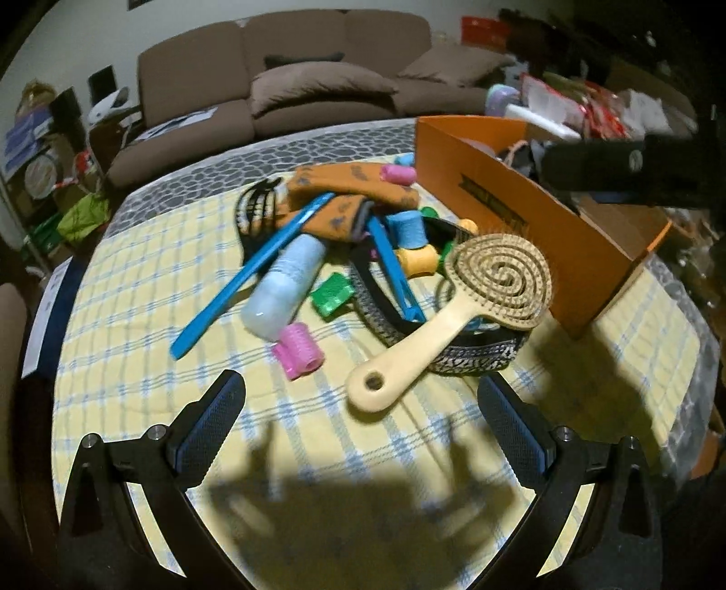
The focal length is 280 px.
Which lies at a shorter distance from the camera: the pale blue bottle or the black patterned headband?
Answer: The black patterned headband
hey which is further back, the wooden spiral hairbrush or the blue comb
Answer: The blue comb
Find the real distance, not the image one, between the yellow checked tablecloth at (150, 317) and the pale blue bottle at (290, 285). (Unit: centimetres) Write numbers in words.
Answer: Fifteen centimetres
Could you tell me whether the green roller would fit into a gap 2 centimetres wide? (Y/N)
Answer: N
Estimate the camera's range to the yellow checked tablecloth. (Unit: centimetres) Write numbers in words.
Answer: Twenty-one centimetres
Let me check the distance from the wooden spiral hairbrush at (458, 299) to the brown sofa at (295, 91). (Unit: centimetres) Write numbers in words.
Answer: Ninety-four centimetres
